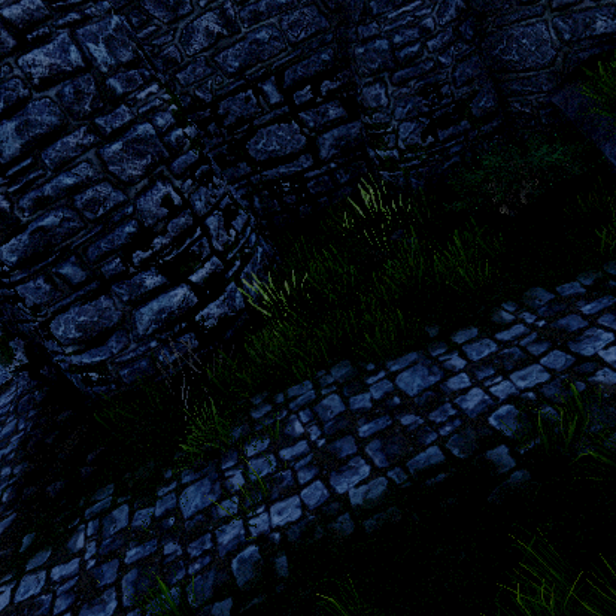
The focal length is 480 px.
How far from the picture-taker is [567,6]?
7.00m

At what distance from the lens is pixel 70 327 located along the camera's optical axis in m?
7.35

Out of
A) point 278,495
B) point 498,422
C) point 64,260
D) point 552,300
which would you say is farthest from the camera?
point 64,260

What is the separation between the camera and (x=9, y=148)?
235 inches

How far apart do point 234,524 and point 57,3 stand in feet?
21.9

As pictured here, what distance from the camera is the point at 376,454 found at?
195 inches

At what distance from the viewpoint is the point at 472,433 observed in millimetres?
4673

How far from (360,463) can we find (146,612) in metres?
2.40

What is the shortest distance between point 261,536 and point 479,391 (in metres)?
2.59

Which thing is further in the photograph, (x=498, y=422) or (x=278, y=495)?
(x=278, y=495)

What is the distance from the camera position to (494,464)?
4.33 m

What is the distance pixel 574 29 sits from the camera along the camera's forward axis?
7.14 meters

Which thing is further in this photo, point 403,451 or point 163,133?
point 163,133

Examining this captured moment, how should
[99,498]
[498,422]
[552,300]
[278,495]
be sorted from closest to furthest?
[498,422]
[278,495]
[552,300]
[99,498]

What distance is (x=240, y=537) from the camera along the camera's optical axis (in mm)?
4829

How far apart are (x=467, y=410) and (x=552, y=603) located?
6.48ft

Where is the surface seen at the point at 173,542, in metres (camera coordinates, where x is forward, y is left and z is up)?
(5.09, 1.40, -2.40)

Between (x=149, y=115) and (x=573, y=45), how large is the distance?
6.63 meters

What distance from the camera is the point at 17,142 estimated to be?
19.6ft

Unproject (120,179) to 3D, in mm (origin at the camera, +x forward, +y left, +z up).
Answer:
(6590, 2670, 1834)

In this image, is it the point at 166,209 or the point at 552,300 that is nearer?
the point at 552,300

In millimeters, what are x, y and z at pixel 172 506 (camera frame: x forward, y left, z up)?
(5476, 1524, -2196)

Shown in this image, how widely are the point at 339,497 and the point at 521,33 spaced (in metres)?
7.68
